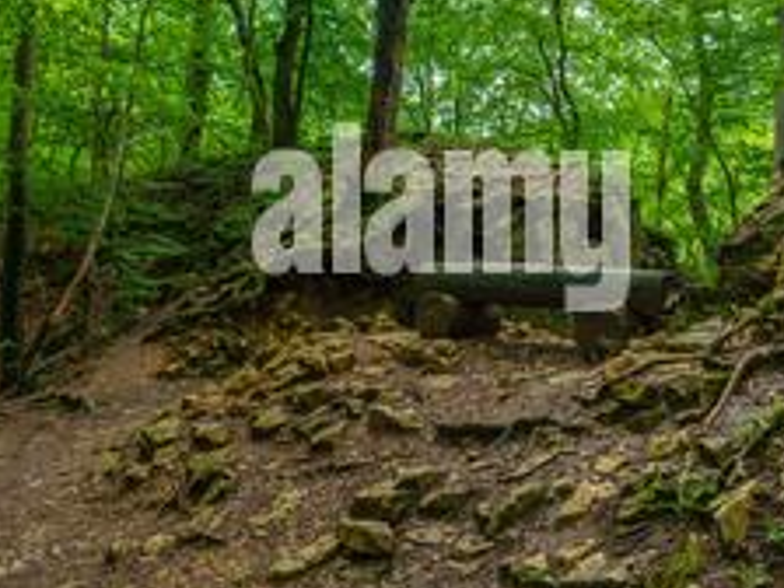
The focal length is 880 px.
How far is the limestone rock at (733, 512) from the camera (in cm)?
410.4
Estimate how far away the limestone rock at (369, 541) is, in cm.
526.6
